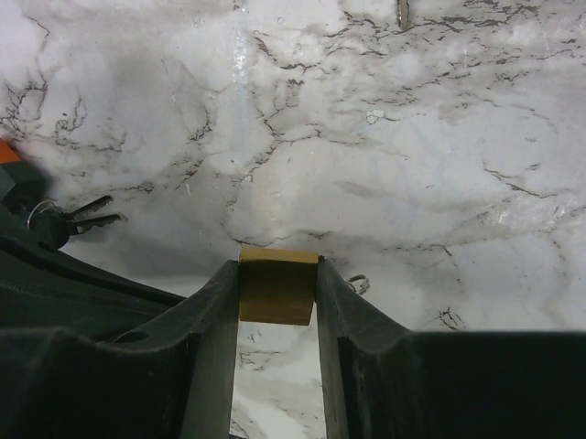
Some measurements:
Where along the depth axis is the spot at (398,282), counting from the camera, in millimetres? about 174 millimetres
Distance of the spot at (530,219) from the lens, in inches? about 5.8 inches
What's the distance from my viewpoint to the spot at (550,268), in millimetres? about 151 millimetres
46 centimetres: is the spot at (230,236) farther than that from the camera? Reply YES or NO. NO
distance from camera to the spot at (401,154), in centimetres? about 15.4 centimetres
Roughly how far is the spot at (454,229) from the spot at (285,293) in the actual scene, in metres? about 0.080 metres
